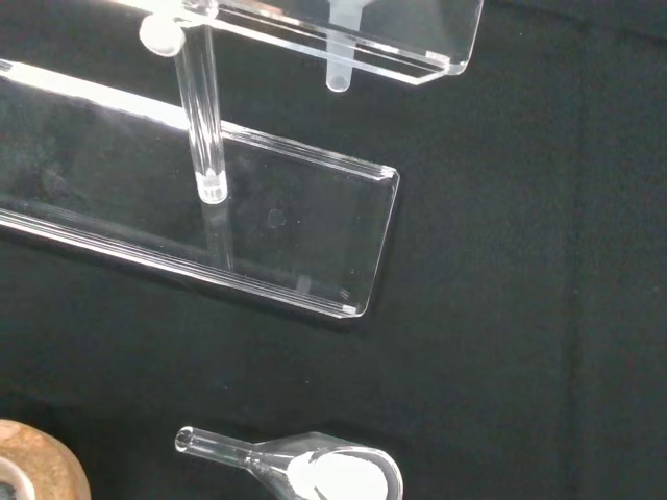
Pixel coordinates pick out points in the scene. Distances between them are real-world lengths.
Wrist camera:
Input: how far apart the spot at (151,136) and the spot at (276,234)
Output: 9.4 cm
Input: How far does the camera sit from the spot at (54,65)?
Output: 38.3 cm
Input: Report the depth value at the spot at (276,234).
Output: 35.3 cm
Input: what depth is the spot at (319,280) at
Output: 34.4 cm
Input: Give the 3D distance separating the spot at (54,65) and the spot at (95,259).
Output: 13.2 cm
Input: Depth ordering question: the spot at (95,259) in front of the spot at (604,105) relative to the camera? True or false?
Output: true
